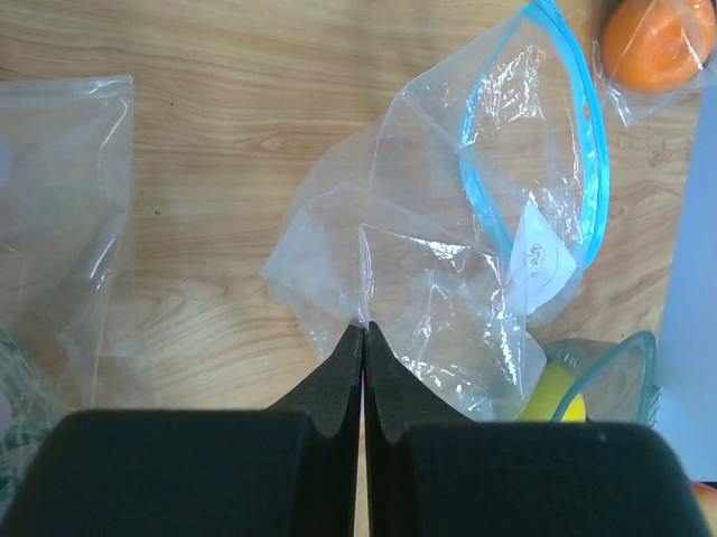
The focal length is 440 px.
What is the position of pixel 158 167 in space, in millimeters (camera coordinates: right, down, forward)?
(-77, -39, 160)

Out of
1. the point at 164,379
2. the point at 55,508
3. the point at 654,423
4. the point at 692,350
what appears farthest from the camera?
the point at 654,423

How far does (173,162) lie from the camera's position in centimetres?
16.4

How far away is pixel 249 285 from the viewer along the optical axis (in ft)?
0.640

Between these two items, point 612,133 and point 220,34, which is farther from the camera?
point 612,133

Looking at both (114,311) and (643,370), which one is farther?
(643,370)

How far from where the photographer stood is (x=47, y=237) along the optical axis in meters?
0.142

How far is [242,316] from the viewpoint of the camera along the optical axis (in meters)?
0.196

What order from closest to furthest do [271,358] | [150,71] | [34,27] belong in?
[34,27]
[150,71]
[271,358]

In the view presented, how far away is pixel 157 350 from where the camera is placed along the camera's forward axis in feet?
0.569

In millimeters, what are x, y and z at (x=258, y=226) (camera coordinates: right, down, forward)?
(-47, -20, 193)

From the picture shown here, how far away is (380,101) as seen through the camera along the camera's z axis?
0.225 m

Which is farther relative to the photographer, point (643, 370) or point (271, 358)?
point (643, 370)

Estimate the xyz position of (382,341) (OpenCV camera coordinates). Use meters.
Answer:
(0.005, 0.020, 0.122)

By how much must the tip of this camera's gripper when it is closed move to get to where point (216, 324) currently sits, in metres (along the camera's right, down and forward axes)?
(-0.063, 0.003, 0.039)

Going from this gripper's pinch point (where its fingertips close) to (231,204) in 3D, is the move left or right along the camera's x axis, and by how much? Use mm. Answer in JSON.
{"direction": "left", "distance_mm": 55}

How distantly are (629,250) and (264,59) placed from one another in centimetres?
51.7

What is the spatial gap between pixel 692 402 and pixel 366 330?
0.883 m

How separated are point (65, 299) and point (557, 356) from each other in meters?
0.354

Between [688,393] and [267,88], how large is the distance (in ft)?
2.945

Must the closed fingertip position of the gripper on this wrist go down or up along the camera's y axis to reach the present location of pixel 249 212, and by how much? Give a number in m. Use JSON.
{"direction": "up", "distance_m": 0.046}

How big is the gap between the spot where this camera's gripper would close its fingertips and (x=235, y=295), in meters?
0.071

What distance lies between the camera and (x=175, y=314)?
6.90 inches

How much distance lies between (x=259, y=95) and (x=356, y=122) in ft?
0.178

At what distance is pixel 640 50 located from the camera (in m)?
0.344

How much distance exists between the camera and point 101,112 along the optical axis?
5.71 inches

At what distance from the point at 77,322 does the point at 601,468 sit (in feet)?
0.557
